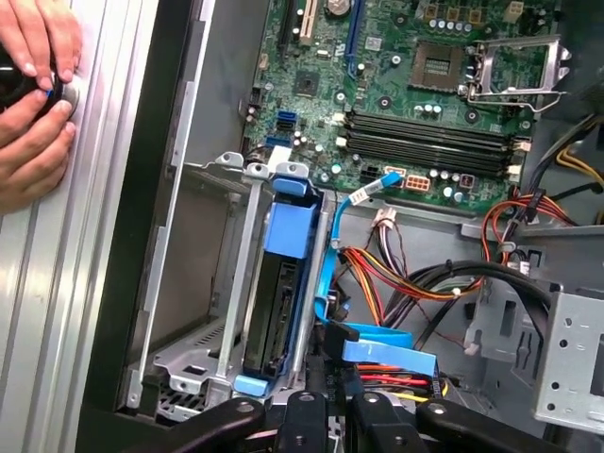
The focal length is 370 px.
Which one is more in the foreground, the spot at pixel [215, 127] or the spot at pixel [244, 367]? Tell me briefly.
the spot at pixel [244, 367]
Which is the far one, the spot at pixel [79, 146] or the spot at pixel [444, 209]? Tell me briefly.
The spot at pixel [79, 146], it's more distant.
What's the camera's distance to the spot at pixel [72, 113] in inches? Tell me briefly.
About 14.9 inches.
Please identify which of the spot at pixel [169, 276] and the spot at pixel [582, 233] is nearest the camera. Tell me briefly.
The spot at pixel [582, 233] is closer.
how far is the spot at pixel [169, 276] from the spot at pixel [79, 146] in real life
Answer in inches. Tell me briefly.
The distance is about 9.1 inches.
